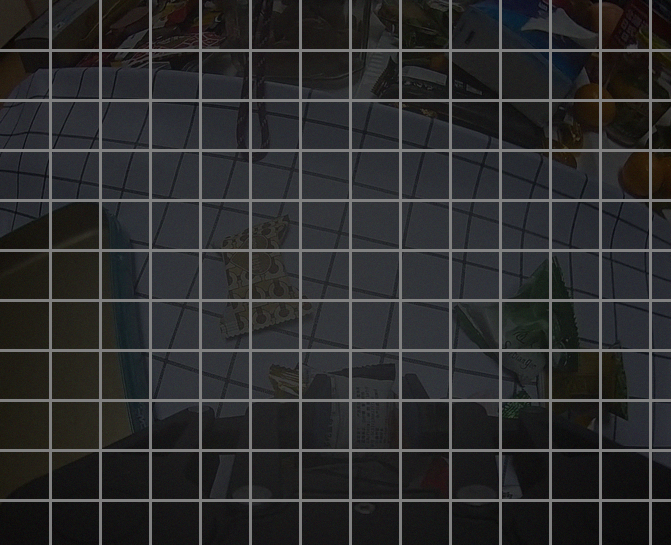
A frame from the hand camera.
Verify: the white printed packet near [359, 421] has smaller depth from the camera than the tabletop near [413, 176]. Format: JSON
{"estimate": true}
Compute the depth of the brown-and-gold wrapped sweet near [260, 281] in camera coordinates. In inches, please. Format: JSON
{"estimate_in": 8.2}
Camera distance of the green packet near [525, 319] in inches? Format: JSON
{"estimate_in": 7.5}
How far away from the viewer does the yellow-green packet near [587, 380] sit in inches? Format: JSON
{"estimate_in": 6.9}
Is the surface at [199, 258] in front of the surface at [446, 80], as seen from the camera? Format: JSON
{"estimate": true}
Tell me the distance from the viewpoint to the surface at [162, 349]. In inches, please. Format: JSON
{"estimate_in": 8.3}
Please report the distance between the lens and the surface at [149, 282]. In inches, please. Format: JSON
{"estimate_in": 9.0}
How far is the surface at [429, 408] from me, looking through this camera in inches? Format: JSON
{"estimate_in": 4.0}
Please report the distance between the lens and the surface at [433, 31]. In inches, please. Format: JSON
{"estimate_in": 11.0}
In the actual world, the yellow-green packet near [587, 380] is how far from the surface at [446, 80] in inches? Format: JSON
{"estimate_in": 9.9}
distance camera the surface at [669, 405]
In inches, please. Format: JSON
{"estimate_in": 7.3}
